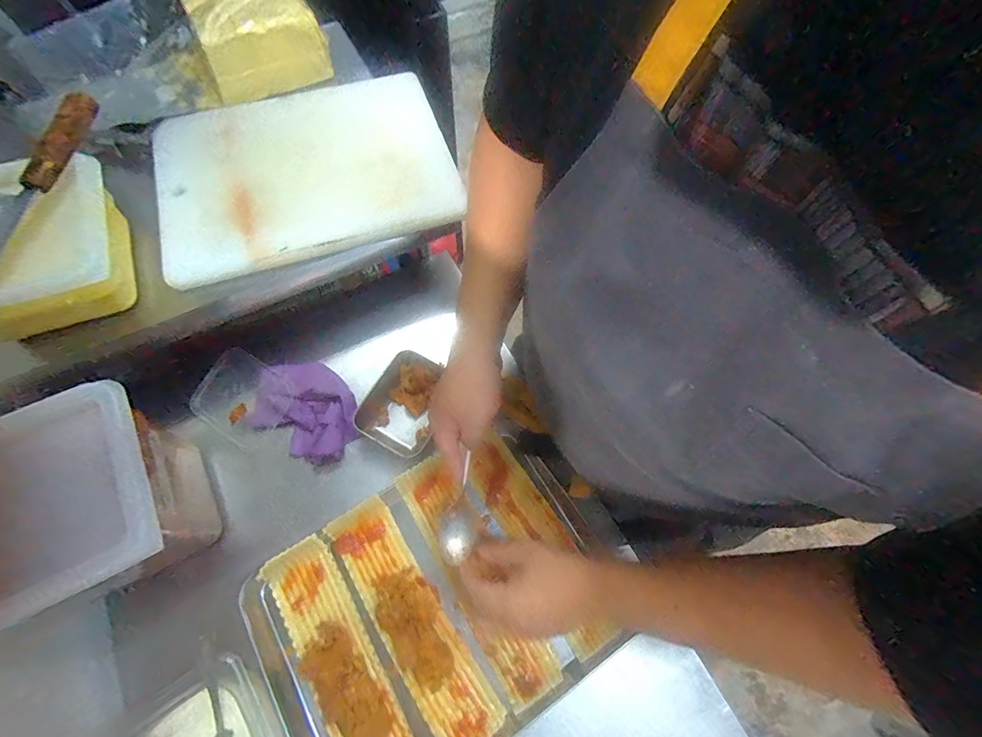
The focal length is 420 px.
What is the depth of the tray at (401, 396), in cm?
60.6
